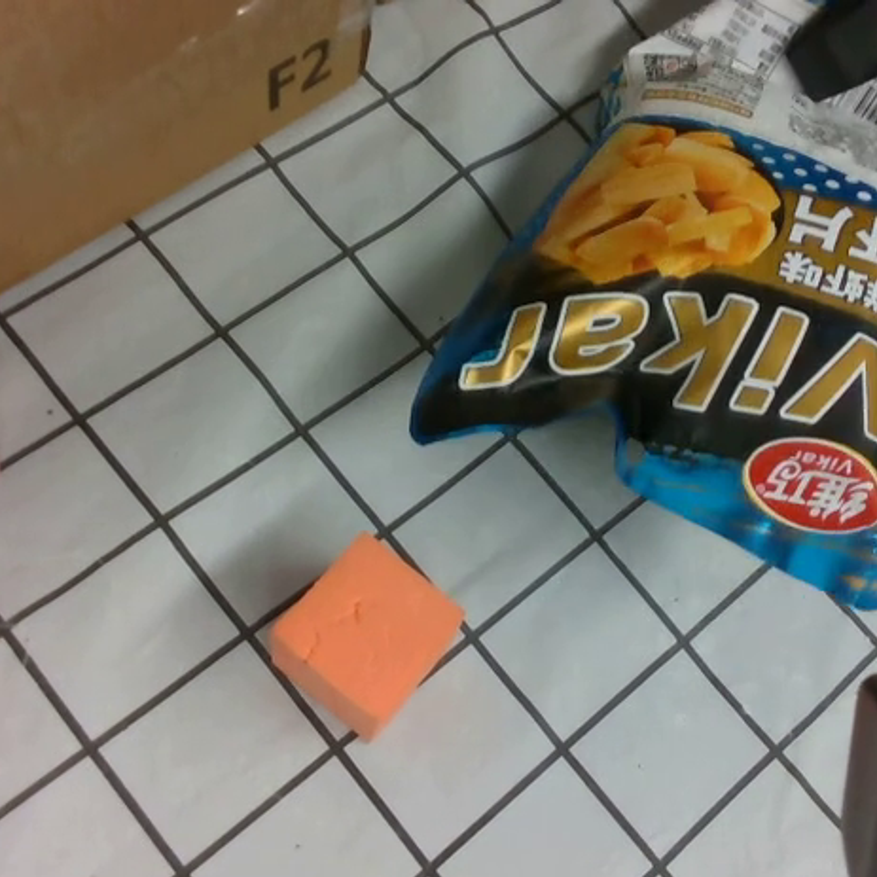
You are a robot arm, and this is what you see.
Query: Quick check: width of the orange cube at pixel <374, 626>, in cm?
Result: Looks like 3 cm.
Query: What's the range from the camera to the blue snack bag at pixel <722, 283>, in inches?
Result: Estimated at 12 in.
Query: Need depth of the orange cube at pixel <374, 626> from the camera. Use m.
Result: I'd say 0.28 m.
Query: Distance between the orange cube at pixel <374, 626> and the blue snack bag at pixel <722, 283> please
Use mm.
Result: Approximately 133 mm.
